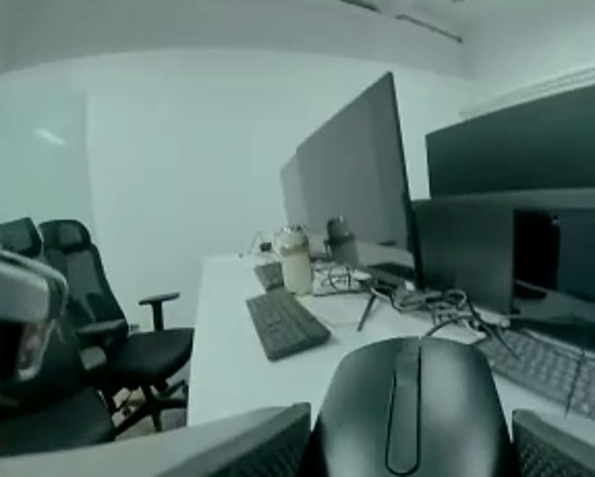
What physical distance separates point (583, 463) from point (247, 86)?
3.127m

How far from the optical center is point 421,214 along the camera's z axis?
723 mm

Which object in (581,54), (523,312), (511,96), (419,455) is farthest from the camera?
(511,96)

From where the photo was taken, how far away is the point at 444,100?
329.8 centimetres

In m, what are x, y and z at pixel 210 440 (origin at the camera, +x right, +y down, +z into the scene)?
(-0.022, 0.045, 0.066)

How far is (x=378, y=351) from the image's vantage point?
9.9cm

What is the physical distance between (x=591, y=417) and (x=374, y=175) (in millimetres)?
496

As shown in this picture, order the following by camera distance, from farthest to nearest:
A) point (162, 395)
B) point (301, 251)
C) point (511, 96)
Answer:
1. point (511, 96)
2. point (162, 395)
3. point (301, 251)

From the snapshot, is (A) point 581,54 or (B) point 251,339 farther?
(A) point 581,54

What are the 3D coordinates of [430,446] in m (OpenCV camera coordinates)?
(0.031, 0.055, 0.066)

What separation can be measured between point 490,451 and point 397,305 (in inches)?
26.01

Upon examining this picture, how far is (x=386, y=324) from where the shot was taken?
2.016 ft

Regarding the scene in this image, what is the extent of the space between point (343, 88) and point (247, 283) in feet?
8.148

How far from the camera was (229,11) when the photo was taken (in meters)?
2.757

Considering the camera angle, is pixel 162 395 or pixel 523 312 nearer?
pixel 523 312

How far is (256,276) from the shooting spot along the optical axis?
1.356 metres

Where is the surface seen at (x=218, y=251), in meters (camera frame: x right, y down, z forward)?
(-0.649, 0.107, 2.694)

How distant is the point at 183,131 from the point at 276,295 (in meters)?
2.203

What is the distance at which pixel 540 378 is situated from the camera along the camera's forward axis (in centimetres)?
28.9

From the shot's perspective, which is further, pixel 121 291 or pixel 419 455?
pixel 121 291

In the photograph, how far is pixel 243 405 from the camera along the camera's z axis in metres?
0.437

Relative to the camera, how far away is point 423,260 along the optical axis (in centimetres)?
73.7

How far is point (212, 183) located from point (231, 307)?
1.921 meters
